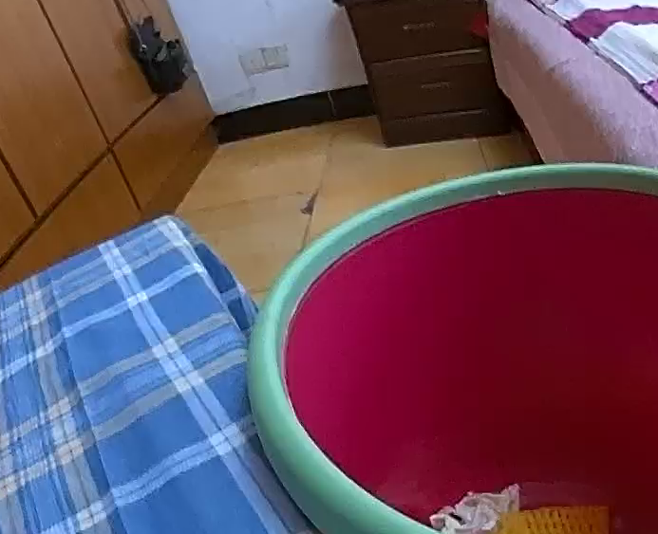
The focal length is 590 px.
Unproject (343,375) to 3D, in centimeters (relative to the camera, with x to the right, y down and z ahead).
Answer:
(0.8, 5.5, 29.7)

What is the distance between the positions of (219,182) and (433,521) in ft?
5.66

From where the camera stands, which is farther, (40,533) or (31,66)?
(31,66)

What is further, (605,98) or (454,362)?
(605,98)

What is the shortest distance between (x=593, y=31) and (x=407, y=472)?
985mm

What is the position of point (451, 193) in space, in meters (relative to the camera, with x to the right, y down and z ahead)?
(0.069, -0.043, 0.324)

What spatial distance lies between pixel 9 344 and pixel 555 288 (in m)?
0.35

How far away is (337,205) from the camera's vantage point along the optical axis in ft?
5.38

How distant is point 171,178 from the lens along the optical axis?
182.2 cm

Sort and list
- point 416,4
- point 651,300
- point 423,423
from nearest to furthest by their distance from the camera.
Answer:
1. point 651,300
2. point 423,423
3. point 416,4

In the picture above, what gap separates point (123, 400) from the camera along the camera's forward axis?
0.27 metres

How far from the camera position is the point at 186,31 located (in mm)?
2060

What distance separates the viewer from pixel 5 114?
109.1 centimetres

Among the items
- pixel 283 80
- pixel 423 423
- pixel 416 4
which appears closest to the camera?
pixel 423 423

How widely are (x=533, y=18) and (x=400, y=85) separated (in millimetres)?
578

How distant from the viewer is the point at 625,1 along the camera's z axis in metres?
1.12

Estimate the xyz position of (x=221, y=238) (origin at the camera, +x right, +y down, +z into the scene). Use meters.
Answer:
(-0.297, -0.083, 1.639)

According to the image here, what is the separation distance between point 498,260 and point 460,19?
4.996 feet

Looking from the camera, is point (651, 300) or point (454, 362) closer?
point (651, 300)

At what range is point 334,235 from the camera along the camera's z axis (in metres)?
0.30

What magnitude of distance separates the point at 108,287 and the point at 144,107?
147.8 centimetres

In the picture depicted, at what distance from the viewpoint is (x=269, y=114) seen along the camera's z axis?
2216mm

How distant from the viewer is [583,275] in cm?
32.4
